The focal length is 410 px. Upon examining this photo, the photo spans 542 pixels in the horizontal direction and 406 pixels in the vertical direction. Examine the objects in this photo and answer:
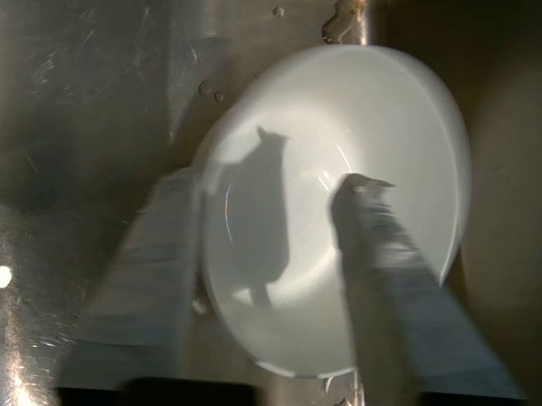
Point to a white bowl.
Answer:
[329, 171]

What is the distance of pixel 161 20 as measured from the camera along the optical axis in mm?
185

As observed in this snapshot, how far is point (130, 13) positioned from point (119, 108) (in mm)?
42

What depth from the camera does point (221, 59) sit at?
0.649 feet

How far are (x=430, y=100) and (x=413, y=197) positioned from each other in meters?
0.041

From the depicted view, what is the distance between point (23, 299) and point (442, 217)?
184mm

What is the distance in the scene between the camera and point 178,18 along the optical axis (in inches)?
7.42

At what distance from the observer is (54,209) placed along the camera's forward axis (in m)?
0.175

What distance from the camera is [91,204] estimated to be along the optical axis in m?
0.183

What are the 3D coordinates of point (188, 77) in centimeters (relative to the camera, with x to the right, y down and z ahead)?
(-4.0, -6.0, 19.4)

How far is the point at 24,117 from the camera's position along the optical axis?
0.532ft

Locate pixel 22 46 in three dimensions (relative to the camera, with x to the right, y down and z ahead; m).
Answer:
(-0.101, -0.064, 0.158)

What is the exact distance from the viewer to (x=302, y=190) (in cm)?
19.4

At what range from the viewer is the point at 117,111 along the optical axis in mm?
182

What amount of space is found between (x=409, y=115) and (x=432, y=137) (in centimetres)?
1.3
